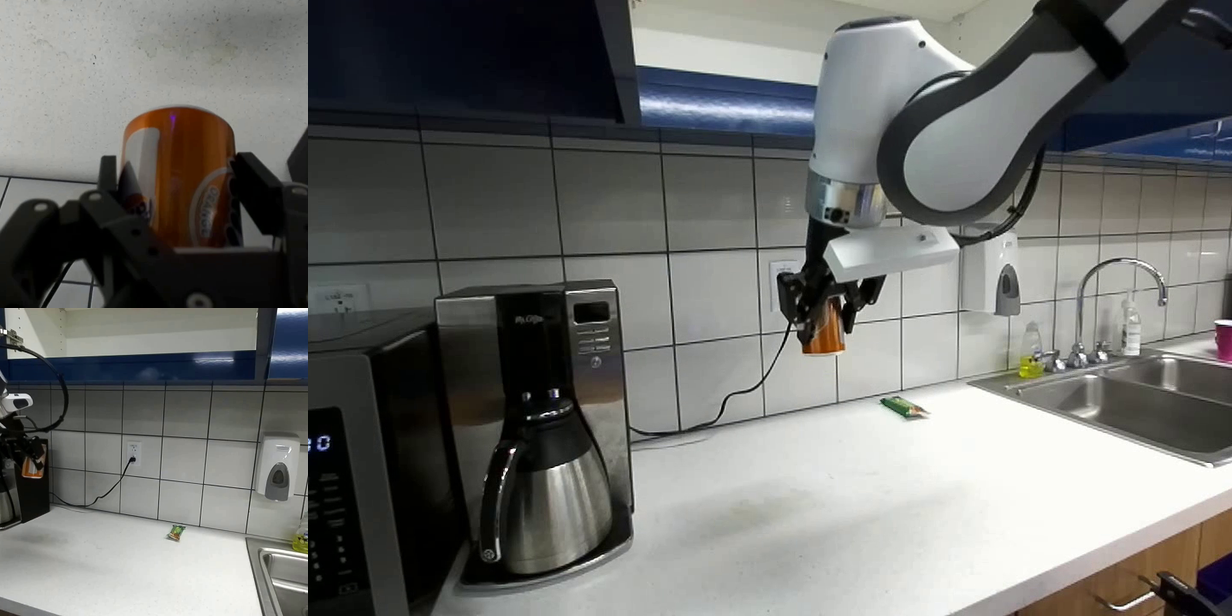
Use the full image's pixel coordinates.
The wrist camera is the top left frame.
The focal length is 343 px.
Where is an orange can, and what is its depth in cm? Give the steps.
Position in the image: (186, 149)
Edge pixels: (137, 181), (233, 174)
Size in pixels = sqrt((233 - 137)**2 + (181 - 174)**2) = 96 px
True size ~ 4.3 cm
Depth = focal length * true size / size in pixels = 343 * 4.3 / 96 = 15.4 cm
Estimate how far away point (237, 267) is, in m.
0.091
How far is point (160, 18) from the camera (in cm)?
41.1
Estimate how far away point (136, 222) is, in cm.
10.1
